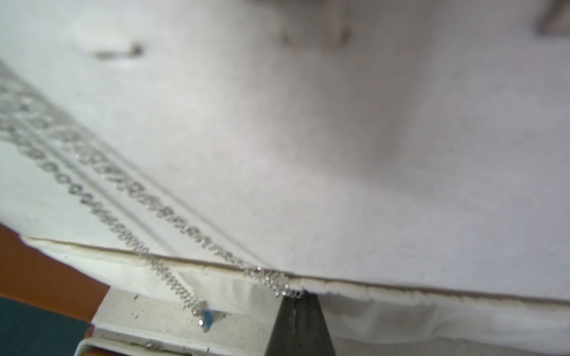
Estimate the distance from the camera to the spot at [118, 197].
6.4 centimetres

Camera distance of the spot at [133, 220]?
7.3 centimetres

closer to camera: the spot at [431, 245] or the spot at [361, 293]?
The spot at [431, 245]

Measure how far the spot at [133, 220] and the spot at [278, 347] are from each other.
5.6 centimetres

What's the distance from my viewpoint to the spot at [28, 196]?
7.2 centimetres

